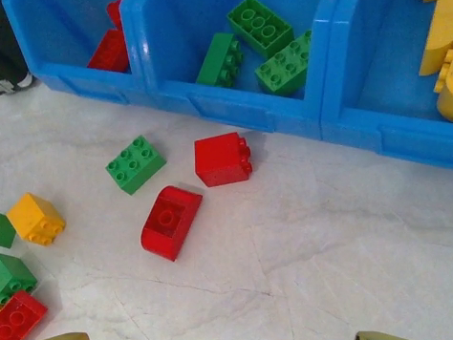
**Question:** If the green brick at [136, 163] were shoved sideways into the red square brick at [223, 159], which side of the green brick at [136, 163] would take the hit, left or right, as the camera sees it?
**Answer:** Right.

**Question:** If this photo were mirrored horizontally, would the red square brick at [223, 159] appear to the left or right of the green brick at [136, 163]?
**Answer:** Left.

